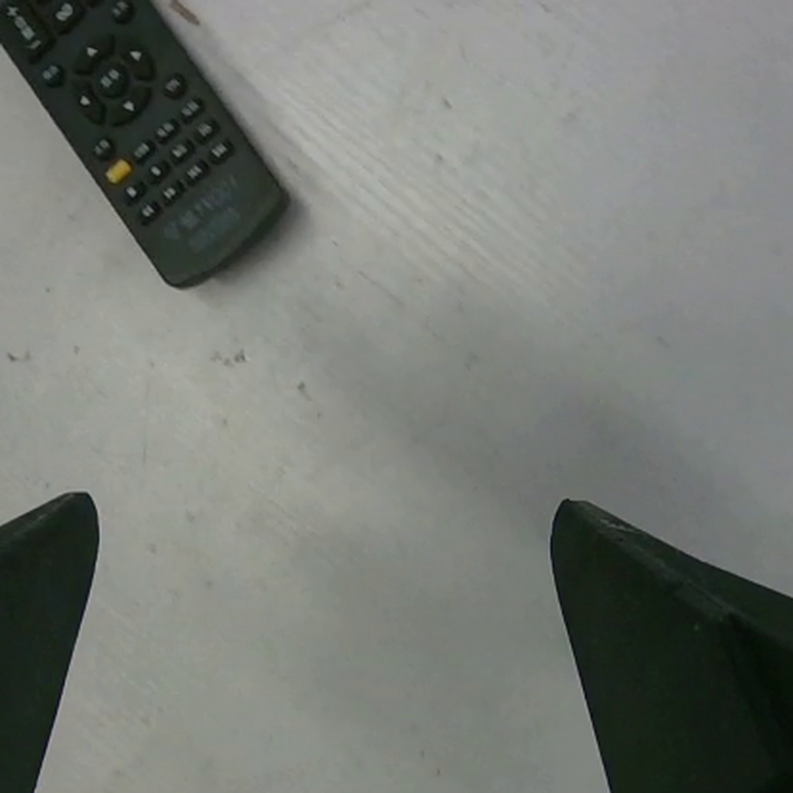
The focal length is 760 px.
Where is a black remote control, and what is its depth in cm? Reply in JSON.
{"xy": [159, 142], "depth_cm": 22.6}
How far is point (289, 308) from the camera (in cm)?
25.2
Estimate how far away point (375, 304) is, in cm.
24.7
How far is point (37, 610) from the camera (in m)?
0.12
